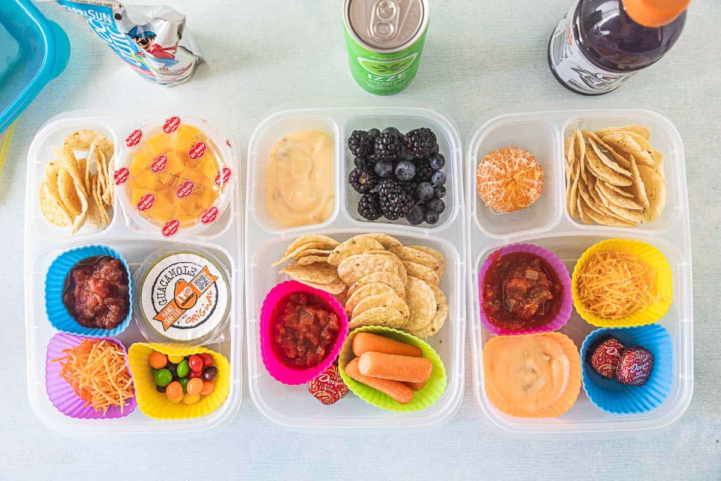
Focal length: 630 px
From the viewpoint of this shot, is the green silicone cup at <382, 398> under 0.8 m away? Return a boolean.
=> true
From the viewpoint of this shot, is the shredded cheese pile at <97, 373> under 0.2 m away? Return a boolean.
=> false
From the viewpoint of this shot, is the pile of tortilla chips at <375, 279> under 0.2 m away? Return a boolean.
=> false
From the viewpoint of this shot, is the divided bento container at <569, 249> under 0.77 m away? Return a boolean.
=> true
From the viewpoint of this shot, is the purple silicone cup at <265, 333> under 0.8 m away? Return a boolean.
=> true
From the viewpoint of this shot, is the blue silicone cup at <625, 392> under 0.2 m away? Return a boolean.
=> false
